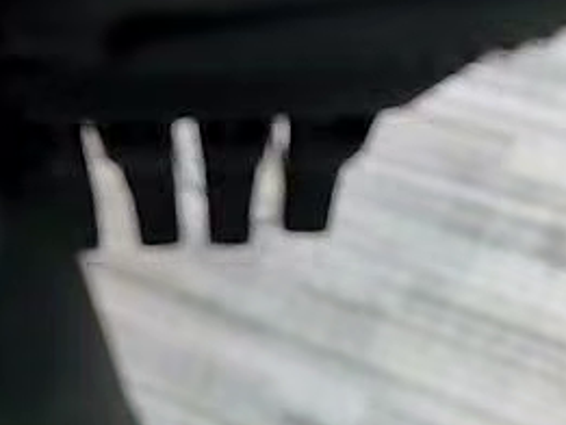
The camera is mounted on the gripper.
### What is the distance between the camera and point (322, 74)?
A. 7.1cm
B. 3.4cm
A

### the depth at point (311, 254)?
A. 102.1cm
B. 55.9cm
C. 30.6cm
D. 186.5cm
B

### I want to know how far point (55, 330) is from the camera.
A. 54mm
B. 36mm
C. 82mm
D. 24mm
C

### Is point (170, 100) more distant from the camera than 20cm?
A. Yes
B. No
B

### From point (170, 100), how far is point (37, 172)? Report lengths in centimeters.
2.0cm

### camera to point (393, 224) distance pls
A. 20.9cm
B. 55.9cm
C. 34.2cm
B

